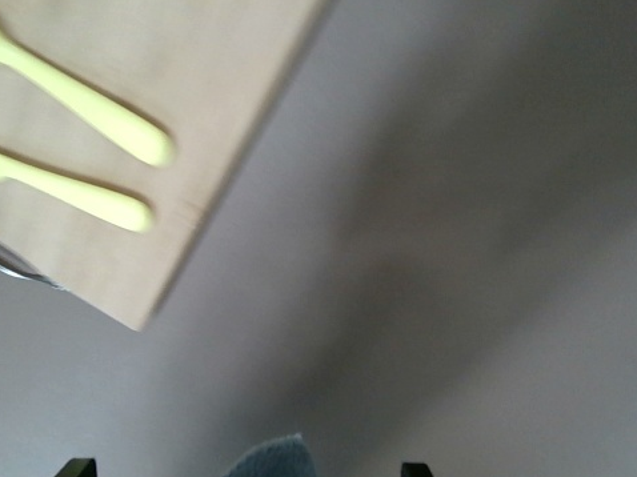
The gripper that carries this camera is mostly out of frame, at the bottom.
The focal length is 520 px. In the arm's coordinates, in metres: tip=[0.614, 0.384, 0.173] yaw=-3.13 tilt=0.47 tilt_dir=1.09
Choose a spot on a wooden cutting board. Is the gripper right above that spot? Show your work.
Wooden cutting board: pixel (196, 48)
Going straight down, the gripper lands at: (334, 239)
Gap right in the picture ≈ -0.074 m
Gap up in the picture ≈ 0.107 m
Picture right, in the arm's axes = (cos(yaw), sin(yaw)) = (cos(-3.13), sin(-3.13)) = (-1.000, -0.012)
Picture up, in the arm's axes = (-sin(yaw), cos(yaw)) = (0.012, -1.000)
Move = gap right * picture right + gap up * picture up = -0.074 * (-1.000, -0.012) + 0.107 * (0.012, -1.000) = (0.075, -0.106) m
Target = tip + move = (0.614, 0.384) + (0.075, -0.106) = (0.689, 0.278) m
Length of the move = sqrt(0.075^2 + (-0.106)^2) = 0.130 m
Lined up (within 0.02 m)? 0.130 >= 0.02, so no
